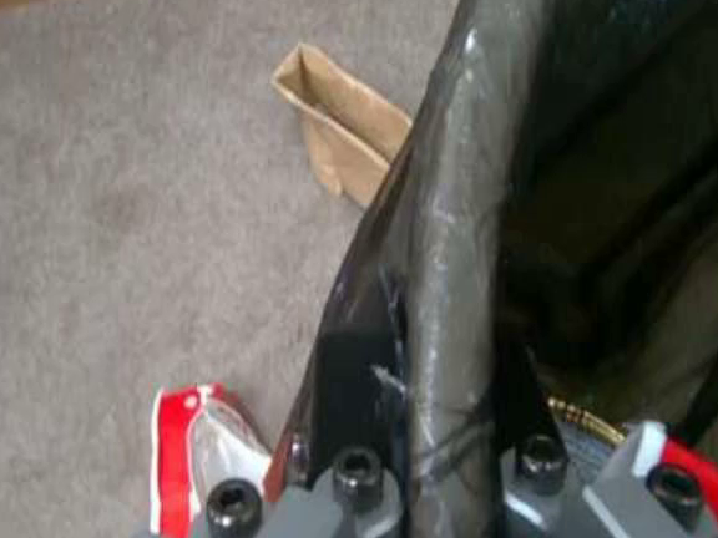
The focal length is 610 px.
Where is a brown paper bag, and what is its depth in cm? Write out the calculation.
Pixel: (354, 133)
Edge pixels: (309, 155), (362, 83)
Size in the image = sqrt((362 - 309)^2 + (155 - 83)^2) = 89 px
Physical size ≈ 7.5 cm
Depth = focal length * physical size / size in the image = 610 * 7.5 / 89 = 51.4 cm
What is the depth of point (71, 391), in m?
0.547
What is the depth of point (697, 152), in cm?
21.3
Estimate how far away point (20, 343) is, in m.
0.576
